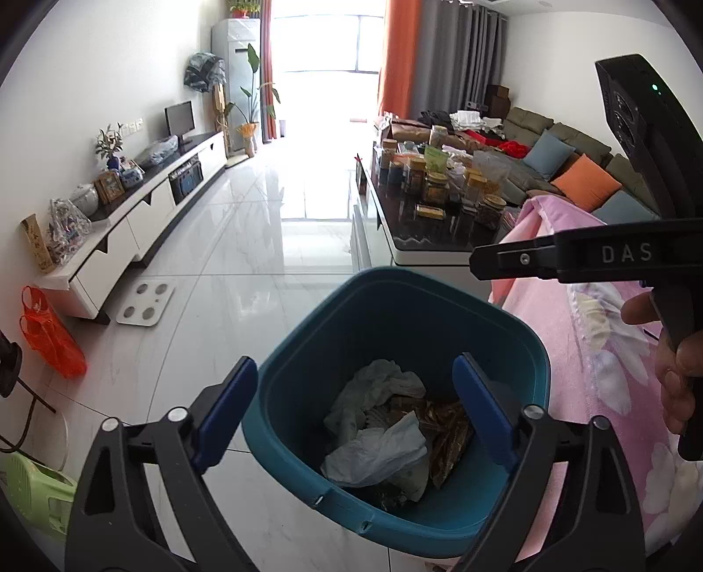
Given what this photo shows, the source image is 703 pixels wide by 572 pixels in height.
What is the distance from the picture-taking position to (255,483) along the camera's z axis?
0.542m

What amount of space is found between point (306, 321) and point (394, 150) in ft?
3.798

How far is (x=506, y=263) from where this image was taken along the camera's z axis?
0.390ft

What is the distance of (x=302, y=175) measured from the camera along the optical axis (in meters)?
2.189

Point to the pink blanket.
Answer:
(584,352)

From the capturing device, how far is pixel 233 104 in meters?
2.181

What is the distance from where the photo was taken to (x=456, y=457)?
8.67 inches

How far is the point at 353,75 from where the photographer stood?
3264 mm

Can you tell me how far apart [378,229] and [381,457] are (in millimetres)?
914

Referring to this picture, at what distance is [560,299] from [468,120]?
9.249 feet

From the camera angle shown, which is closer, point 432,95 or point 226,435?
point 226,435

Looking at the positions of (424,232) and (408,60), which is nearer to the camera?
(424,232)

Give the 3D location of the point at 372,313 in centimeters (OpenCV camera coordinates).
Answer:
(1.6, 2.6, 23.5)

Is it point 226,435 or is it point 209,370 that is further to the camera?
point 209,370

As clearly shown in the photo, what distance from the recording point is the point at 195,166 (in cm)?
164.0

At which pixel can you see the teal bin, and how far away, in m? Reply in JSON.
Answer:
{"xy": [307, 479], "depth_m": 0.098}

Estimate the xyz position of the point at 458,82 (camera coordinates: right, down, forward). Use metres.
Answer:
(1.330, -2.565, 2.551)

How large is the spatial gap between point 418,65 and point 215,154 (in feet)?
8.510

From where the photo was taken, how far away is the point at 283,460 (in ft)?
0.344
